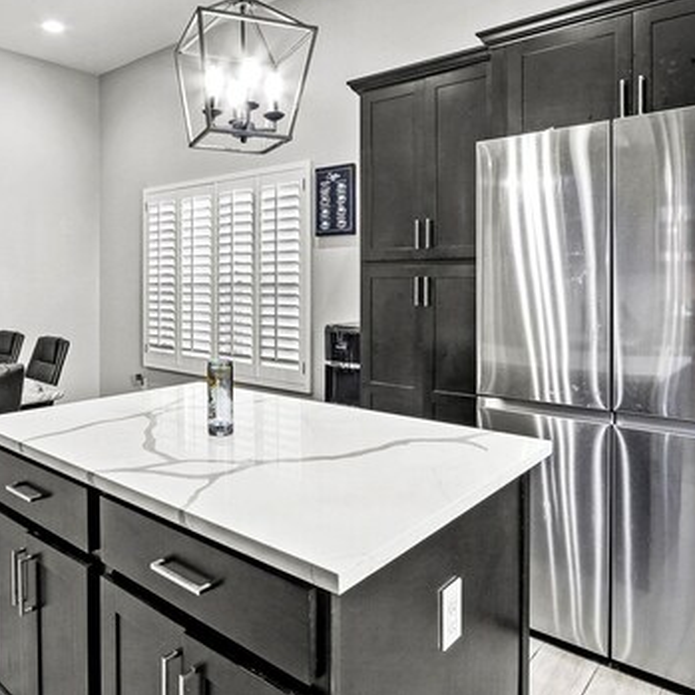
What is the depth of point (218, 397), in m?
1.79
